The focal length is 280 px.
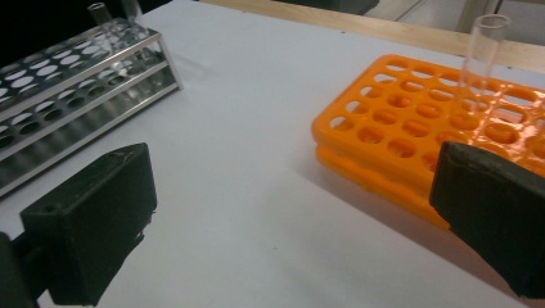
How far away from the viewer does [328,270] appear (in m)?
0.183

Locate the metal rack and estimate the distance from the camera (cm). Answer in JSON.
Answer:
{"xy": [71, 82], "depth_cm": 26.3}

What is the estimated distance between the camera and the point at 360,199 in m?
0.215

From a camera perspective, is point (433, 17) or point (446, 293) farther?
point (433, 17)

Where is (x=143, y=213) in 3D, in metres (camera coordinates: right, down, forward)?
(-0.037, 0.017, 0.080)

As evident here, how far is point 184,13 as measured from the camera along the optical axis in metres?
0.534

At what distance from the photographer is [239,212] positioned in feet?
0.730

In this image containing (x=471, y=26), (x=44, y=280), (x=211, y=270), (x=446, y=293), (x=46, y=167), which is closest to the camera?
(x=44, y=280)

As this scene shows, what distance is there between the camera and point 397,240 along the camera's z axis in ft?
0.622

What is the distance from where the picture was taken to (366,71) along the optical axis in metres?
0.245

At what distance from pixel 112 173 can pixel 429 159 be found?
6.85 inches

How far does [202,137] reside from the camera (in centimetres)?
28.9

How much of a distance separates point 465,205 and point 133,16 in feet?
1.078

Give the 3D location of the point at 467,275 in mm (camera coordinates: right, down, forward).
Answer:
(119, 74, 169)

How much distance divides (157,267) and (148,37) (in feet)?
0.768

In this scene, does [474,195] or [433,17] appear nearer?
[474,195]

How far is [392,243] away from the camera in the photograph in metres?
0.189

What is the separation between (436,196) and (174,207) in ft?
0.668

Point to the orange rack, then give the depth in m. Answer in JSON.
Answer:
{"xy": [411, 121], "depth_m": 0.198}
